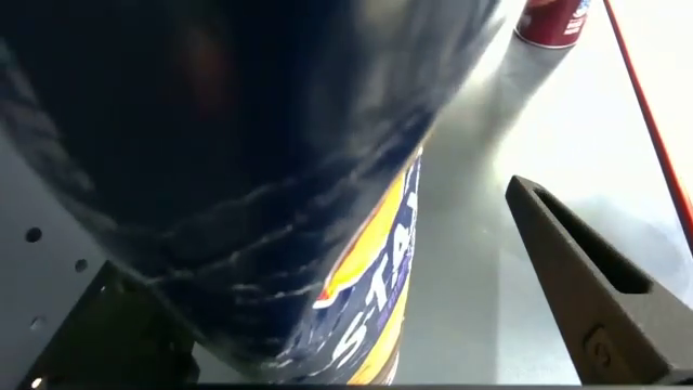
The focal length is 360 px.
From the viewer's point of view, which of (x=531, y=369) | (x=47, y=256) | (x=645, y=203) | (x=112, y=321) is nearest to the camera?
(x=112, y=321)

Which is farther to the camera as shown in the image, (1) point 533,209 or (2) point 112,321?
(1) point 533,209

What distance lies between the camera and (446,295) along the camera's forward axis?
218 mm

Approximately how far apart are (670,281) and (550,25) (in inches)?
10.28

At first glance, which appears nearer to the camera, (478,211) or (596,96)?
(478,211)

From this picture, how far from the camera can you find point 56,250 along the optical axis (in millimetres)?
144

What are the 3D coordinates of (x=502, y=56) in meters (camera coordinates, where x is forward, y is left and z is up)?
(0.379, -0.170, 0.154)

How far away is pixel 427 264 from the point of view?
232 millimetres

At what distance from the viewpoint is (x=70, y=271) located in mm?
152

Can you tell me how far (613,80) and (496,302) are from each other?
27.4cm

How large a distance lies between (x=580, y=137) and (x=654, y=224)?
9.1cm

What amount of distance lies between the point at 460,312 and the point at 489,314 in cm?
1.7

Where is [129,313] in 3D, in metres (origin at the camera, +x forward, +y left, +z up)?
(0.075, 0.045, -0.024)

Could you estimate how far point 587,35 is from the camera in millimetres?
394

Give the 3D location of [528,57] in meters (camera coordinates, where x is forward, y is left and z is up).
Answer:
(0.376, -0.196, 0.151)

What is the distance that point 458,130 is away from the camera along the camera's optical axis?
31.0 cm

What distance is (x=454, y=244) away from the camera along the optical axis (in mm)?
240

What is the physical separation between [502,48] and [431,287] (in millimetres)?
303

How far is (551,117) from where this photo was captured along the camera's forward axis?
1.025ft

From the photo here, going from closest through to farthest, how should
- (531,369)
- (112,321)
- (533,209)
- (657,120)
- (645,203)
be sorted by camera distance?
(112,321), (533,209), (531,369), (645,203), (657,120)

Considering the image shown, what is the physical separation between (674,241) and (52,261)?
341 mm

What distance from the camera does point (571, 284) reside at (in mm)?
88

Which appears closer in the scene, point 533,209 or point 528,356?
point 533,209
